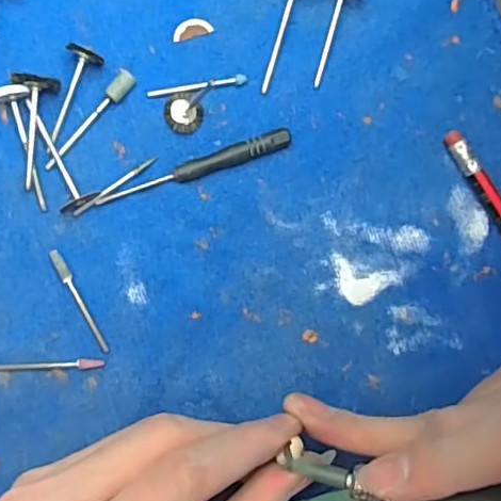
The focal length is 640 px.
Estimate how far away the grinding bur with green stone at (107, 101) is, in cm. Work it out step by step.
Edges: (128, 71), (48, 170)
True span across the view ≈ 5.0 cm
Apparent span = √((128 - 48)² + (170 - 71)²) = 127 px
Depth = focal length · true span / apparent span = 640 · 5.0 / 127 = 25.2 cm
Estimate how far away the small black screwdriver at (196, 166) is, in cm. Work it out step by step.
Edges: (99, 206), (291, 135)
True span across the view ≈ 8.1 cm
Apparent span = √((291 - 99)² + (206 - 135)²) = 205 px
Depth = focal length · true span / apparent span = 640 · 8.1 / 205 = 25.3 cm
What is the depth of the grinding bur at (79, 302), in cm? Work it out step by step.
Edges: (52, 250), (104, 353)
True span across the view ≈ 4.6 cm
Apparent span = √((104 - 52)² + (353 - 250)²) = 115 px
Depth = focal length · true span / apparent span = 640 · 4.6 / 115 = 25.6 cm
